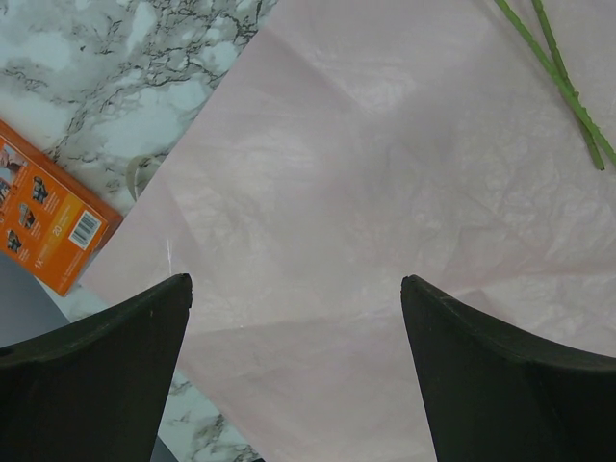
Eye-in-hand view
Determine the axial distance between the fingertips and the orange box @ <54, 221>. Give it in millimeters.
143 millimetres
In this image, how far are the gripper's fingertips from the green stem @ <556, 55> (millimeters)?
258 millimetres
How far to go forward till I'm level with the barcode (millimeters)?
137 millimetres
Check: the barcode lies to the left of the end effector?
yes
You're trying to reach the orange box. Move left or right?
left
